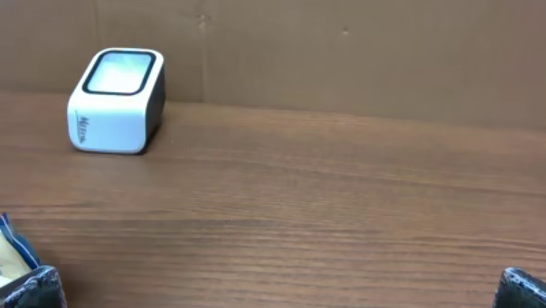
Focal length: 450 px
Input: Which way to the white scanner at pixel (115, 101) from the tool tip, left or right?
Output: It's left for the white scanner at pixel (115, 101).
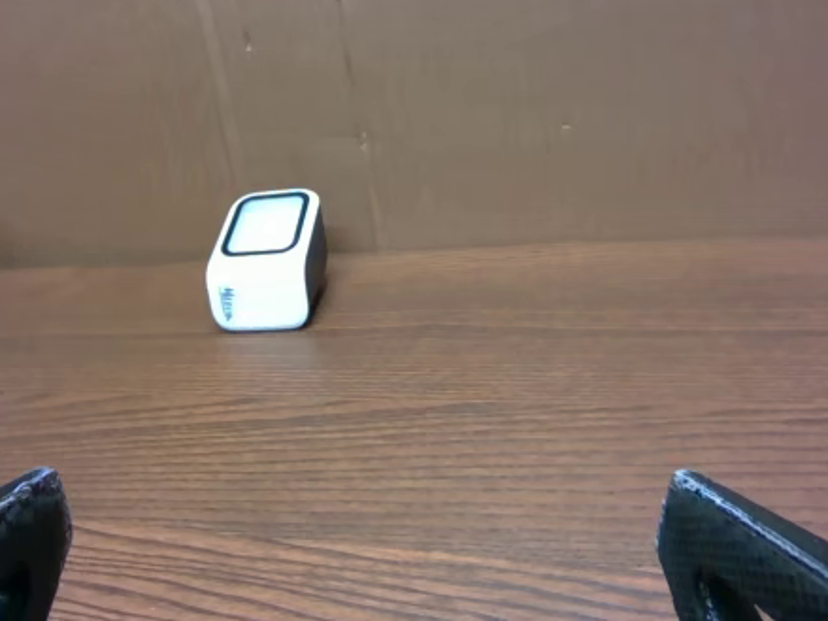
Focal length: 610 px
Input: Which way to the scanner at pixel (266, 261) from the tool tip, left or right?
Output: It's left for the scanner at pixel (266, 261).
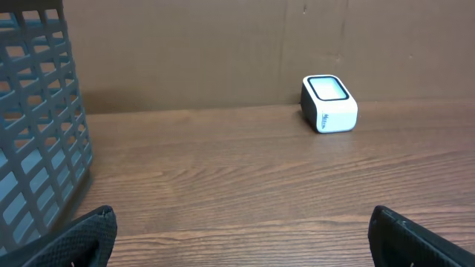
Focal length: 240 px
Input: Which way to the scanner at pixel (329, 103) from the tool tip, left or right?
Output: It's right for the scanner at pixel (329, 103).
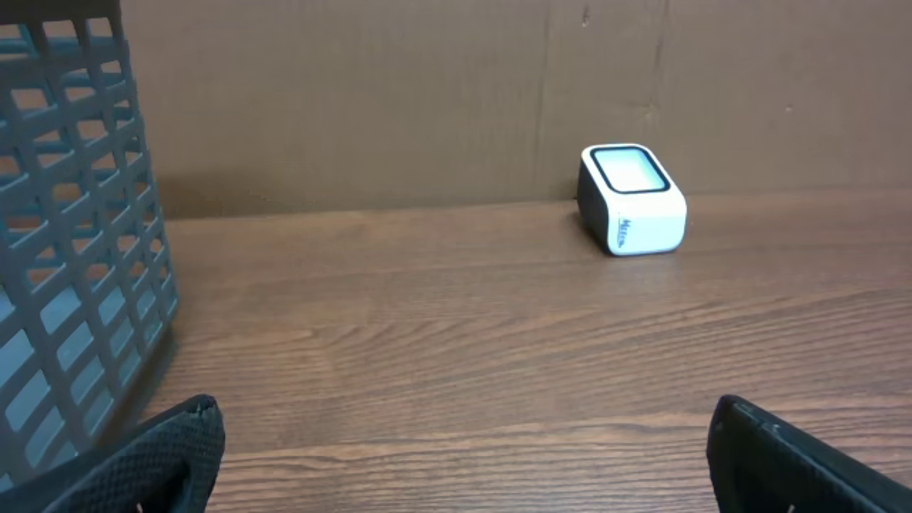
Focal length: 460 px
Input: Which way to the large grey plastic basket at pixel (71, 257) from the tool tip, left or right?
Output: It's left for the large grey plastic basket at pixel (71, 257).
